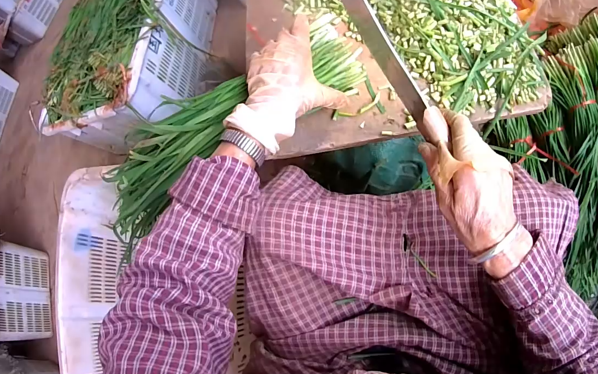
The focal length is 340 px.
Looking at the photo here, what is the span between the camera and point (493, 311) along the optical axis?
32.1 cm

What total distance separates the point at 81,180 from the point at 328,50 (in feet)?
2.090

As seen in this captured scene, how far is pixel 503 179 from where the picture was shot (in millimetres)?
252

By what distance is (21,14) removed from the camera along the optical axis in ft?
4.986

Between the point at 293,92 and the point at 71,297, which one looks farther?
the point at 71,297

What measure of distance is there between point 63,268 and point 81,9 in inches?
32.73

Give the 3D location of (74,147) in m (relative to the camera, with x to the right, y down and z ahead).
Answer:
(-0.983, -0.140, 1.224)

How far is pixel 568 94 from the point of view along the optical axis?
0.500 m

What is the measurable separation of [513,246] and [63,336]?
33.67 inches

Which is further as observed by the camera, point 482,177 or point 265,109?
point 265,109

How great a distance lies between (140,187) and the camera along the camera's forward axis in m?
0.441

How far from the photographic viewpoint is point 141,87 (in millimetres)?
724

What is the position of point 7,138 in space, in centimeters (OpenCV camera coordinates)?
(-196.0, -23.7, 160.9)

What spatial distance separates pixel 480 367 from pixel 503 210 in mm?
207

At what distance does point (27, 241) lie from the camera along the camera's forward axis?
124.2 centimetres

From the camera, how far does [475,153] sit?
0.255m

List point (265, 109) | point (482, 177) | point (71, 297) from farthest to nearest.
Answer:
1. point (71, 297)
2. point (265, 109)
3. point (482, 177)

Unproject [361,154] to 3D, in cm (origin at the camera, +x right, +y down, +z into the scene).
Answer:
(10.4, -5.3, 55.1)

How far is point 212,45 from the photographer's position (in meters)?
1.075

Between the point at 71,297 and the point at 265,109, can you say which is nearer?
the point at 265,109

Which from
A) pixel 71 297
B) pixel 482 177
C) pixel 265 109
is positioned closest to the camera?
pixel 482 177

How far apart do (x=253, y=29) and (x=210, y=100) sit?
179 mm

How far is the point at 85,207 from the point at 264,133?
639 millimetres
